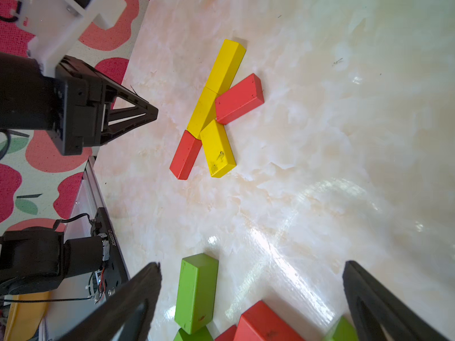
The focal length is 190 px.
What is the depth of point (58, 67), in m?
0.143
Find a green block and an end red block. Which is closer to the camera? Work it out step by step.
Green block: pixel (200, 265), depth ~ 20.4 cm
End red block: pixel (262, 326), depth ~ 15.6 cm
Depths: 15.6 < 20.4
Closer to the camera: end red block
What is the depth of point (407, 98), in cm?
13.8
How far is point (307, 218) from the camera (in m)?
0.167
